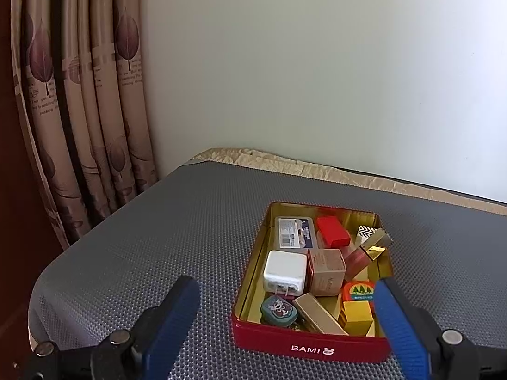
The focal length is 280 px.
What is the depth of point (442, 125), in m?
0.573
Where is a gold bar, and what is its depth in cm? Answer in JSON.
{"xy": [319, 314], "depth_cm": 30.0}
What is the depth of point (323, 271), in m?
0.328
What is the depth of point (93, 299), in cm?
30.5
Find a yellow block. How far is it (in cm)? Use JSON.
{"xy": [358, 317], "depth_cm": 28.7}
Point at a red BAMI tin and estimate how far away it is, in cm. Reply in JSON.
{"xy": [312, 347], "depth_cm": 25.8}
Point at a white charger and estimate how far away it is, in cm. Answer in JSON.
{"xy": [285, 269], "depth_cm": 32.8}
